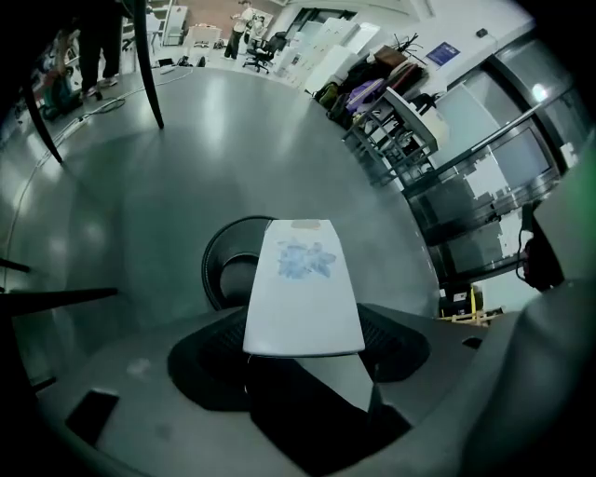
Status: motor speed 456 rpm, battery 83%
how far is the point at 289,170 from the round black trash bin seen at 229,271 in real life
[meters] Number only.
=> 0.643
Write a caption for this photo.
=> A fisheye view from a gripper looking across a shiny grey floor in a cluttered indoor workspace.
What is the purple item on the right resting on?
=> A grey table or cart
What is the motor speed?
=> 456 rpm
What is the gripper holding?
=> Nothing clearly visible
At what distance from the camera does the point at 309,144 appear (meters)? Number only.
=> 1.014
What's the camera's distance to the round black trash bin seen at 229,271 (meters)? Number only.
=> 0.434
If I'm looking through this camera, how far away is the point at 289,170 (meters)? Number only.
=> 0.782
